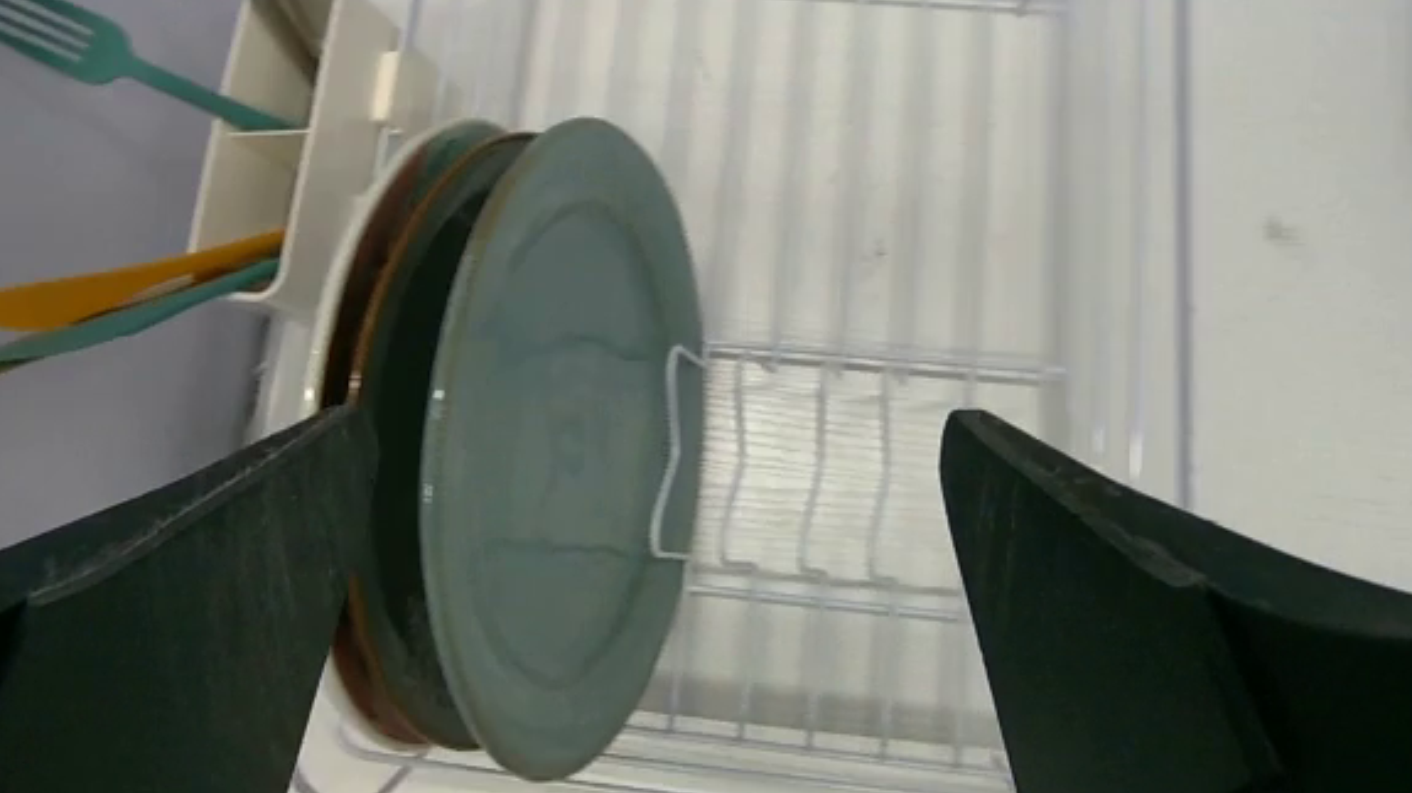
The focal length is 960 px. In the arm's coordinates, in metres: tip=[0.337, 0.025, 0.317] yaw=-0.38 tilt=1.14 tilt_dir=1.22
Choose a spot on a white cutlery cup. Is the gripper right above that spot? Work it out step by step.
White cutlery cup: pixel (310, 131)
Spot straight below the gripper: (717, 521)
Offset right in the picture ≈ -0.137 m
Offset up in the picture ≈ 0.125 m
Picture right, in the arm's axes = (cos(yaw), sin(yaw)) = (cos(-0.38), sin(-0.38)) = (0.929, -0.371)
Picture up, in the arm's axes = (-sin(yaw), cos(yaw)) = (0.371, 0.929)
Move = offset right × picture right + offset up × picture up = -0.137 × (0.929, -0.371) + 0.125 × (0.371, 0.929) = (-0.081, 0.167) m
Target = tip + move = (0.337, 0.025) + (-0.081, 0.167) = (0.256, 0.192) m
Length of the move = √((-0.081)² + 0.167²) = 0.186 m
Lined up (within 0.02 m)? 0.186 ≥ 0.02, so no
